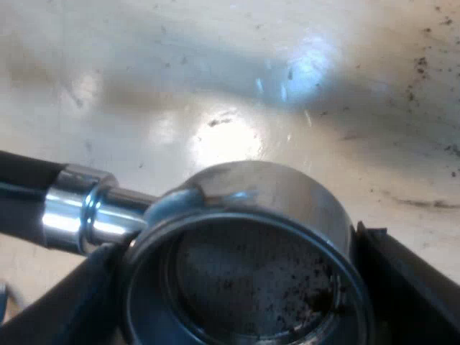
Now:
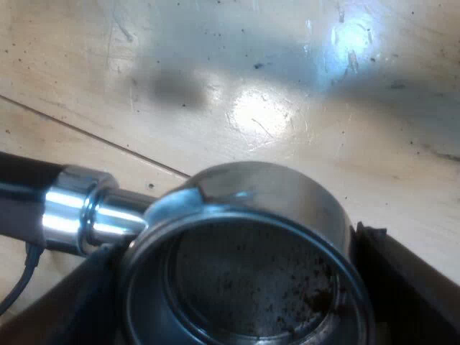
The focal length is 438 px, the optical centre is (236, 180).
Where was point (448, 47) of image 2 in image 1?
[397, 96]
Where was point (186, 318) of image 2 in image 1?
moved
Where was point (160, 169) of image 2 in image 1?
hidden
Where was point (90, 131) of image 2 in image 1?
hidden
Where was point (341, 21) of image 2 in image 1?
[290, 77]
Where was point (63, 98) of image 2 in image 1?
hidden
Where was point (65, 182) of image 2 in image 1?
moved
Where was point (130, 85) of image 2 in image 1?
[82, 150]
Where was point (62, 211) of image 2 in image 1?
moved
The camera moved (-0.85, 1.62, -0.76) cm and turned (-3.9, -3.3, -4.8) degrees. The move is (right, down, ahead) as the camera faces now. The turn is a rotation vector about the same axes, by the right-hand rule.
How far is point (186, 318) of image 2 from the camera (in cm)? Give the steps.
In image 1: it moved, so can't triangulate
Depth by eye ≈ 12.5 cm
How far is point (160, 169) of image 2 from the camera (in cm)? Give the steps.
In image 1: hidden, so can't triangulate
Depth by eye ≈ 29.1 cm
